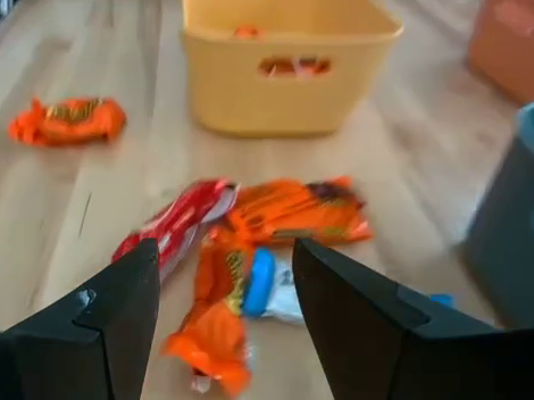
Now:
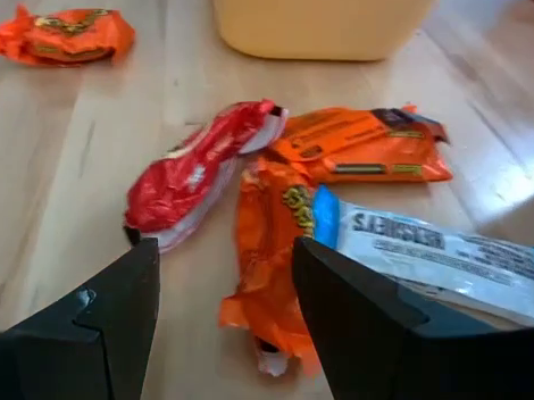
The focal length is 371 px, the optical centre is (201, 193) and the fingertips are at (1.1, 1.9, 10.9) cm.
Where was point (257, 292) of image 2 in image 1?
[198, 329]
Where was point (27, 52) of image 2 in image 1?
[39, 138]
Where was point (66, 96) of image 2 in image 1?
[69, 172]
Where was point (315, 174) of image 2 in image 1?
[257, 238]
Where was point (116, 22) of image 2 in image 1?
[110, 110]
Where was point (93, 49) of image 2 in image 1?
[90, 134]
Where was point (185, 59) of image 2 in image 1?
[166, 137]
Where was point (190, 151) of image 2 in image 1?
[160, 222]
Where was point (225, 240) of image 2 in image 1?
[187, 290]
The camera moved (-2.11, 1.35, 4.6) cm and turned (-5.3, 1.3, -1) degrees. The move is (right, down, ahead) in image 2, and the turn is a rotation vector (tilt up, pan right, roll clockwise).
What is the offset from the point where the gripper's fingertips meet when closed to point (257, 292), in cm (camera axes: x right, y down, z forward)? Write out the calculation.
Match in image 1: (198, 329)
Lens distortion: small
Corrected for the turn = (198, 329) rotated by (5.3, -1.3, 1) degrees = (188, 291)
Disparity in x = 188 − 257 = -69 px
Pixels from centre = 188 − 201 = -13 px
Depth = (focal length × move right − pixels from centre × move ahead) ÷ disparity = (371 × (-2.11) − (-13) × 4.6) ÷ (-69) = (-782.81 − (-59.8)) ÷ (-69) = -723.01 ÷ (-69) = 10.5 cm
Right of the camera = (x − centre x) × depth ÷ focal length = (257 − 201) × 10.5 ÷ 371 = 1.6 cm
Down from the camera = (y − centre y) × depth ÷ focal length = (292 − 193) × 10.5 ÷ 371 = 2.8 cm
Offset = (right, down, depth) − fingertips = (1.6, 2.8, 10.5) − (1.1, 1.9, 10.9) = (0.5, 0.9, -0.4) cm
Would closing now pinch that exact spot? yes
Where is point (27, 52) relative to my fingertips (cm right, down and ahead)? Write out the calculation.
Match in image 1: (39, 138)
Lens distortion: small
Corrected for the turn = (39, 138) rotated by (5.3, -1.3, 1) degrees = (27, 99)
Disparity in y = 99 − 52 = 47 px
Pixels from centre = 99 − 193 = -94 px
Depth = (focal length × move down − pixels from centre × move ahead) ÷ disparity = (371 × 1.35 − (-94) × 4.6) ÷ 47 = (500.85 − (-432.4)) ÷ 47 = 933.25 ÷ 47 = 19.9 cm
Right of the camera = (x − centre x) × depth ÷ focal length = (27 − 201) × 19.9 ÷ 371 = -9.3 cm
Down from the camera = (y − centre y) × depth ÷ focal length = (52 − 193) × 19.9 ÷ 371 = -7.6 cm
Offset = (right, down, depth) − fingertips = (-9.3, -7.6, 19.9) − (1.1, 1.9, 10.9) = (-10.4, -9.5, 9.0) cm
Would closing now pinch that exact spot? no
